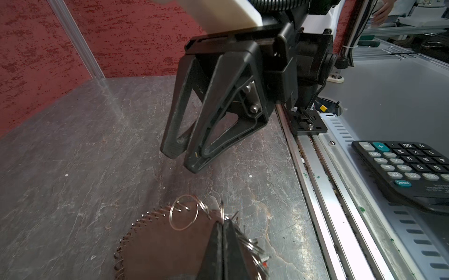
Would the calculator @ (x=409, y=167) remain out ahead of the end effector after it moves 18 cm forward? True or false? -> false
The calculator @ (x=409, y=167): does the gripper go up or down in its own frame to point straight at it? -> down
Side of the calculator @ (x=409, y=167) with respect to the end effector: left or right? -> right
